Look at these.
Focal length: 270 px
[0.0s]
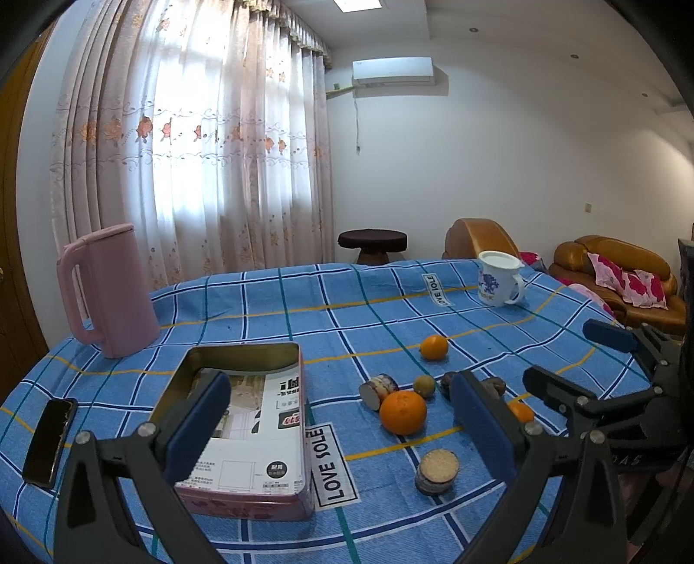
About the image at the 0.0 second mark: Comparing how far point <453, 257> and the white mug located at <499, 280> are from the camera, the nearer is the white mug located at <499, 280>.
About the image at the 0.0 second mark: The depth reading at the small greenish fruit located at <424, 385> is 0.275 m.
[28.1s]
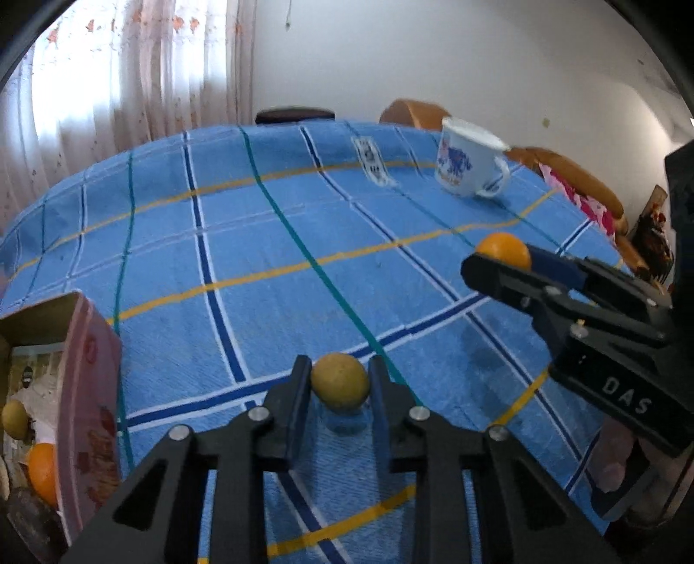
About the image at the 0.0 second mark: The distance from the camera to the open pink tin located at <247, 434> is 0.232 m.
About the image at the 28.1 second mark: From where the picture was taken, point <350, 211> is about 0.251 m away.
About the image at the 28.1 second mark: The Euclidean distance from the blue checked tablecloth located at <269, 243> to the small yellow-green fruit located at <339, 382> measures 0.140 m.
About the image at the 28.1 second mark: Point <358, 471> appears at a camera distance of 0.103 m.
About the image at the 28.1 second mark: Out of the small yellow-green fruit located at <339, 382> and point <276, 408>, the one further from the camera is the small yellow-green fruit located at <339, 382>.
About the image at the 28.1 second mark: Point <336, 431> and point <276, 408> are 0.047 m apart.
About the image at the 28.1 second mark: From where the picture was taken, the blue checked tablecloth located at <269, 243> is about 0.205 m away.
